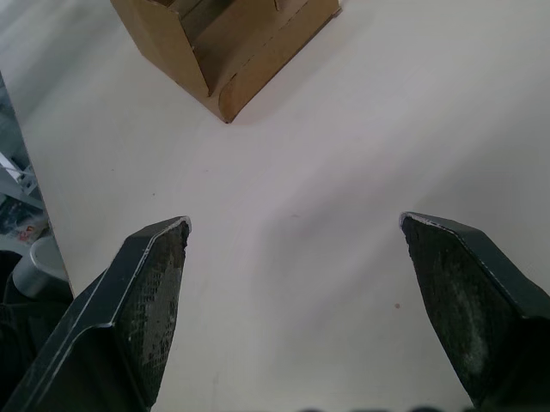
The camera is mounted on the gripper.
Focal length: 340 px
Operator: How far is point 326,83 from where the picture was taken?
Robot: Roughly 16.7 centimeters.
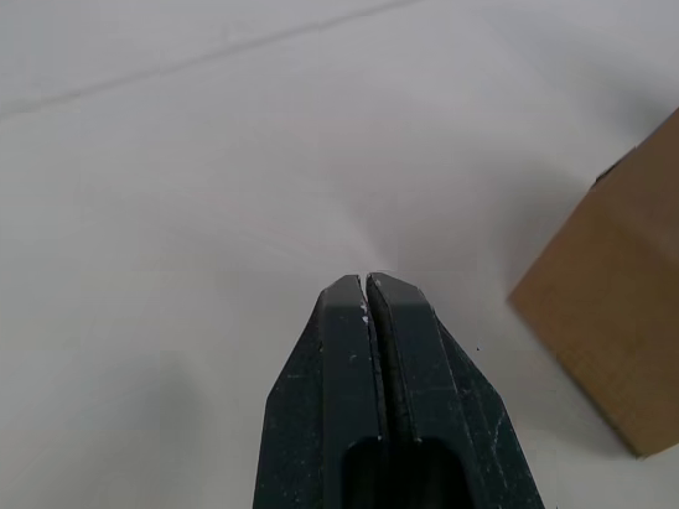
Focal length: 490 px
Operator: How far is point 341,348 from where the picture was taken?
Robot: Roughly 6.9 centimeters.
